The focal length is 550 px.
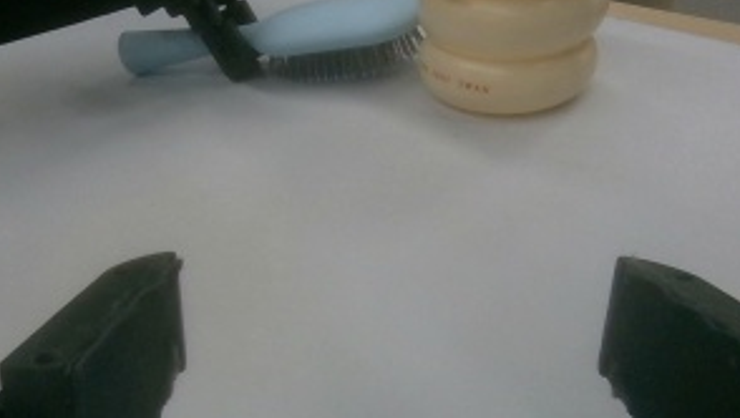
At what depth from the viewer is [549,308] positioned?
206 mm

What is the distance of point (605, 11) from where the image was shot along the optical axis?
0.30 m

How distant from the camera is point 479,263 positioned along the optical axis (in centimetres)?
22.7

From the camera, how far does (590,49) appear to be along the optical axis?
31.4cm

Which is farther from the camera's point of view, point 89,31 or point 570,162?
point 89,31

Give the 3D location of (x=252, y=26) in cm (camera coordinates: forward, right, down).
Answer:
(37.1, -7.9, -12.2)

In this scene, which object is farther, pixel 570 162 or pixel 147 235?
pixel 570 162

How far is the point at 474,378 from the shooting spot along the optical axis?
183mm

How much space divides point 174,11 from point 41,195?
0.483ft

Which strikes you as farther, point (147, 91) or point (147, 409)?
point (147, 91)

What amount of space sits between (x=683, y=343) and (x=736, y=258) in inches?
6.76

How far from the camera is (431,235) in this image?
243 mm

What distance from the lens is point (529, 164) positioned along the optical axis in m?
0.28

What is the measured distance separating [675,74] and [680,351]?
32.3cm

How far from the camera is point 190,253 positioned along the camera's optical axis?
24.3 cm

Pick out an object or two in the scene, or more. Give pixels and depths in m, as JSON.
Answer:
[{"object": "holder", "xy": [514, 28], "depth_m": 0.286}, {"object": "brush", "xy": [313, 28], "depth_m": 0.359}]

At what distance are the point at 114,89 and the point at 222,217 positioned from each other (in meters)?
0.19

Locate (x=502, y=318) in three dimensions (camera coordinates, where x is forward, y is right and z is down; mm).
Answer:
(203, 49, 41)
